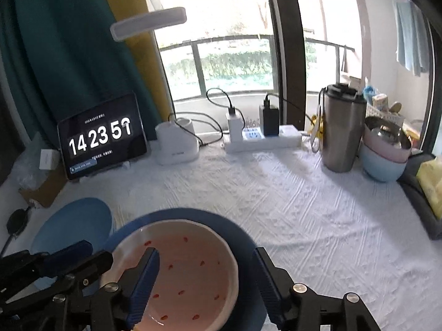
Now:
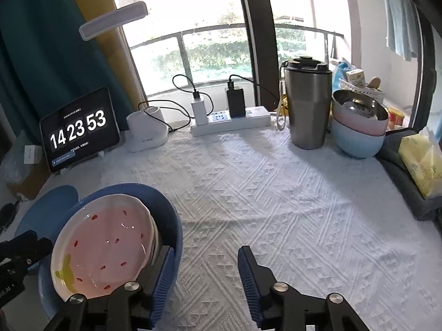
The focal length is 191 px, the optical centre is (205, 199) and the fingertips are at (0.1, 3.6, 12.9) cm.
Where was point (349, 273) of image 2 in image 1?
[380, 289]
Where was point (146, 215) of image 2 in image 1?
[222, 245]
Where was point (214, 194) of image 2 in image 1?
[260, 217]
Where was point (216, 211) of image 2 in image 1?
[265, 235]
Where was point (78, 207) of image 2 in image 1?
[129, 229]
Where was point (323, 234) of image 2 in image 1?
[359, 255]
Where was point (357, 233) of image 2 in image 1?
[386, 253]
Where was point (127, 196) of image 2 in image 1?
[195, 225]
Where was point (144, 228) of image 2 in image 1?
[211, 256]
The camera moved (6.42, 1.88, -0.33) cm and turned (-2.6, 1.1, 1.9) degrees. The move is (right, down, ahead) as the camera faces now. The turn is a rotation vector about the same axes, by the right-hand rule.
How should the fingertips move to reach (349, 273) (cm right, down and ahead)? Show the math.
Same point in image 1: (380, 289)
Lens distortion: too large to triangulate
Depth by eye ≈ 15.4 cm
Right of the camera ≈ 15.8 cm
Down from the camera ≈ 8.1 cm
From the fingertips = (right, down, depth) - fingertips = (15.8, 8.1, 15.4) - (0.1, 3.6, 12.9) = (15.7, 4.5, 2.5) cm
Between the fingers? no
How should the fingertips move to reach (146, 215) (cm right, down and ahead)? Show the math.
Same point in image 1: (222, 245)
Lens distortion: small
With the camera's turn undone = (222, 245) rotated by (2.6, -1.1, -1.9) degrees = (220, 235)
Shift in x = 220 - 146 = 74 px
Pixels from centre = 220 - 205 = 15 px
Depth = (focal length × move right - pixels from centre × move ahead) / shift = (191 × 6.42 - 15 × (-0.33)) / 74 = (1226.22 - (-4.95)) / 74 = 1231.17 / 74 = 16.6 cm
Right of the camera = (x - centre x) × depth / focal length = (146 - 205) × 16.6 / 191 = -5.1 cm
Down from the camera = (y - centre y) × depth / focal length = (215 - 199) × 16.6 / 191 = 1.4 cm
From the fingertips = (right, down, depth) - fingertips = (-5.1, 1.4, 16.6) - (0.1, 3.6, 12.9) = (-5.2, -2.2, 3.7) cm
Between the fingers? no
